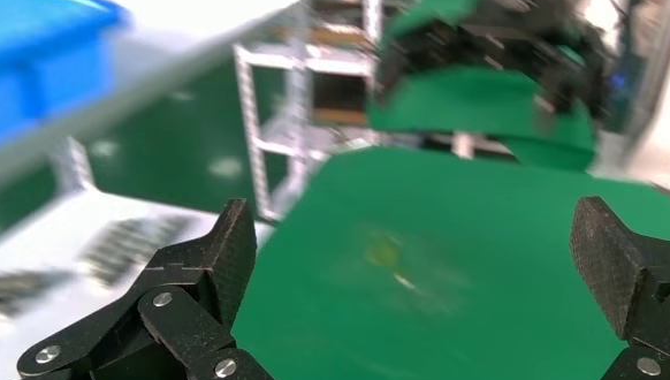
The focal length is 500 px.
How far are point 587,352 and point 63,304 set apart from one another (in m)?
0.692

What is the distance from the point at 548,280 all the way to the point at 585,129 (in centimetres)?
92.8

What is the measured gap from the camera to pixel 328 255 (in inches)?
25.63

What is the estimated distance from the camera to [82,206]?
95.3 cm

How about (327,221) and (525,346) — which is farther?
(327,221)

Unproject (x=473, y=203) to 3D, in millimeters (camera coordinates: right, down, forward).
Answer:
(210, 20, 742)

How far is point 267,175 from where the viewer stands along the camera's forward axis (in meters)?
2.445

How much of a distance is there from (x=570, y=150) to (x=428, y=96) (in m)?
0.448

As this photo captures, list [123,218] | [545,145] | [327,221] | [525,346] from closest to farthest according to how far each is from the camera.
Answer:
[525,346], [327,221], [123,218], [545,145]

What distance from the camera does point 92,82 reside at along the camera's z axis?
371 mm

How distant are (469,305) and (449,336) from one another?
55 mm

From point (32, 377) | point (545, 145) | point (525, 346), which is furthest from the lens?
point (545, 145)

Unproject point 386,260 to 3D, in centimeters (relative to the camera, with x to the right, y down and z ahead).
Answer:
(6.7, 9.1, 64.1)

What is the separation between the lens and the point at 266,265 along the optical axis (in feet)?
2.085

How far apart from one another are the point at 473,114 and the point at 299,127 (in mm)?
871

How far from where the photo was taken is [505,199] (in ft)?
2.456

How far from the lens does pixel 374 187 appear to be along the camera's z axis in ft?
2.552

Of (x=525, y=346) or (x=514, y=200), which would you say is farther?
(x=514, y=200)

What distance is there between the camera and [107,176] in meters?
2.621

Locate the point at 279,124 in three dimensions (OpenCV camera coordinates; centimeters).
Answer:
(-22.8, -27.2, 211.6)

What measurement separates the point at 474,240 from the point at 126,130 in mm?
2789

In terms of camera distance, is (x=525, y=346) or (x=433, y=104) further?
(x=433, y=104)

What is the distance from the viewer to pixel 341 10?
6.618 ft
